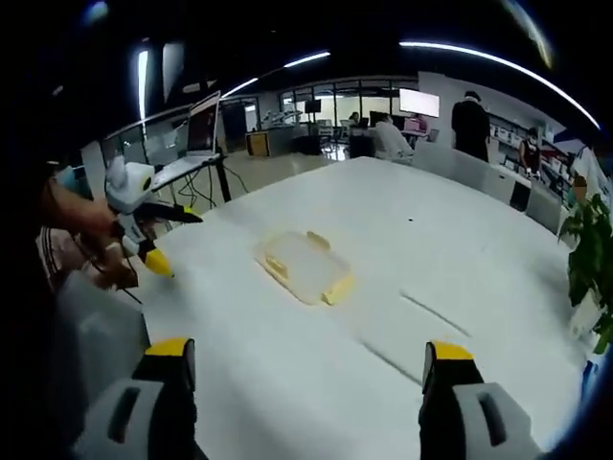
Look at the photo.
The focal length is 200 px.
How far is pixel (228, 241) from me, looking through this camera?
That's 0.438 metres.
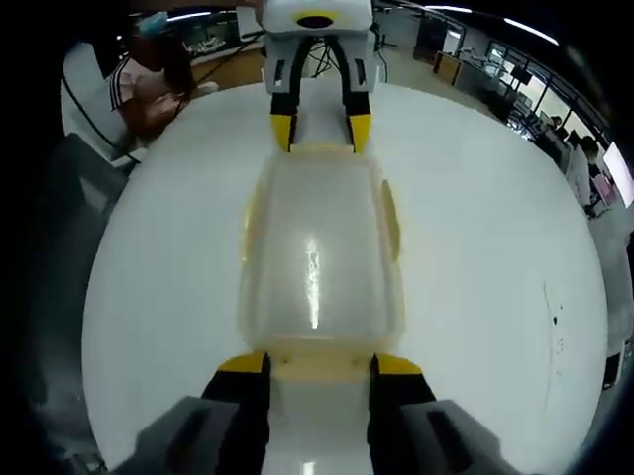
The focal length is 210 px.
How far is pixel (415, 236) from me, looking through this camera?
That's 0.160 metres.
